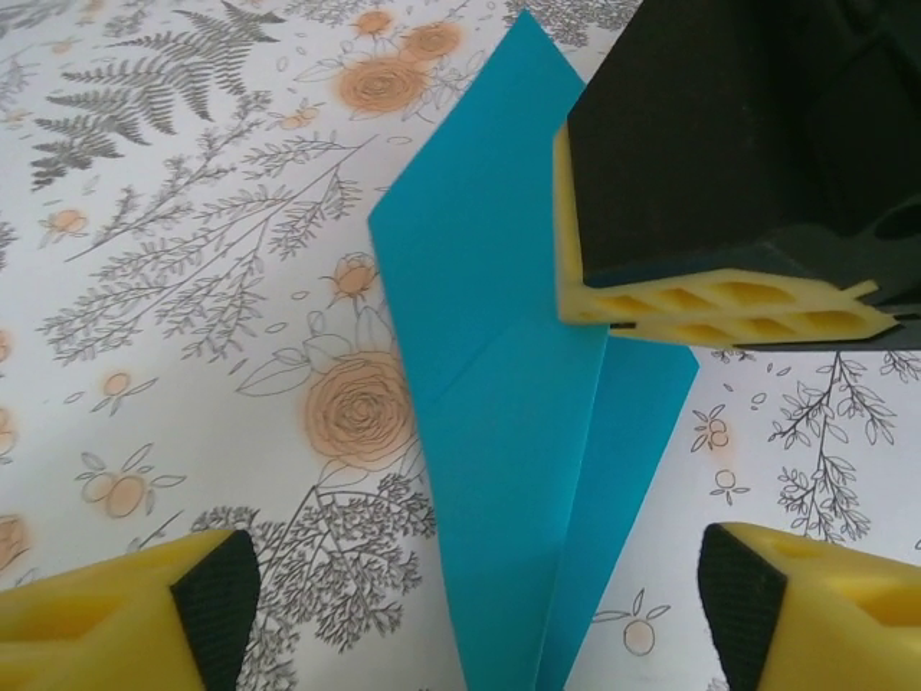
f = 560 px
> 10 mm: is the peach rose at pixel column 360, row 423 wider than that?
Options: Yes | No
Yes
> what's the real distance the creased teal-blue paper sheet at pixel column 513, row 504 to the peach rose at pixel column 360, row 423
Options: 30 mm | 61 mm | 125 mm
61 mm
